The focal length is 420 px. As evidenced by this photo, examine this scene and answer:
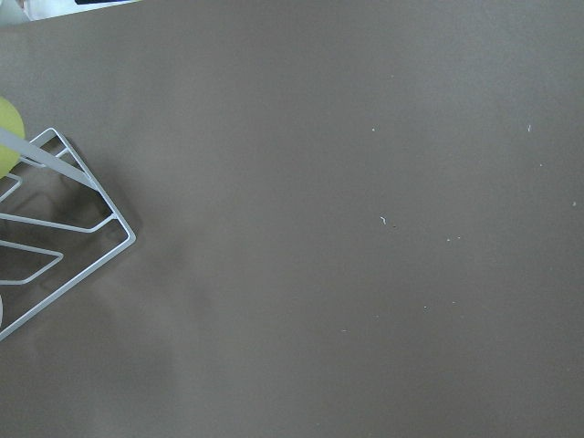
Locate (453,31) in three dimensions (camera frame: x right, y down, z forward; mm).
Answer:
(160, -188, 419)

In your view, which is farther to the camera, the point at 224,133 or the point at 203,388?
the point at 224,133

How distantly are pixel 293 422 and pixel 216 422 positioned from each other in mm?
65

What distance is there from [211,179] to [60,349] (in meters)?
0.200

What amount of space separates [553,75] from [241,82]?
0.994 feet

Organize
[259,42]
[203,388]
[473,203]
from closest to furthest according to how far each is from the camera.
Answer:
[203,388] → [473,203] → [259,42]

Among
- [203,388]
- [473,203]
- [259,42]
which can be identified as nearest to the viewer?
[203,388]

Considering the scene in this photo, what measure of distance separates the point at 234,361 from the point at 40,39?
36.8 centimetres

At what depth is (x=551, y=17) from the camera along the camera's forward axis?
0.421 meters

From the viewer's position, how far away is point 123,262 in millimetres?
383

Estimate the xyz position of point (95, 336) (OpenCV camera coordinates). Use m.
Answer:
(-0.173, 0.101, 0.373)

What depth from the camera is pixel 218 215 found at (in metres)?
0.390

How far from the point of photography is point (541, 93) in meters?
0.407

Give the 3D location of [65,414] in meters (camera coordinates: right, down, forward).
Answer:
(-0.194, 0.166, 0.362)

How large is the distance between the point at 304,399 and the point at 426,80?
31.5cm

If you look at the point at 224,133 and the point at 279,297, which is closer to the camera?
the point at 279,297

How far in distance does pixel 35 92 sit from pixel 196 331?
28.0cm

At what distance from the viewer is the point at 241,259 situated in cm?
38.3

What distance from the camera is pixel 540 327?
0.371 metres

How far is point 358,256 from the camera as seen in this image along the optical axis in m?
0.383

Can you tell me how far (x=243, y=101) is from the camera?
1.339 ft

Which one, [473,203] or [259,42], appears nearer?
[473,203]

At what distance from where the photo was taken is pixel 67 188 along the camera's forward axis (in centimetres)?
39.3
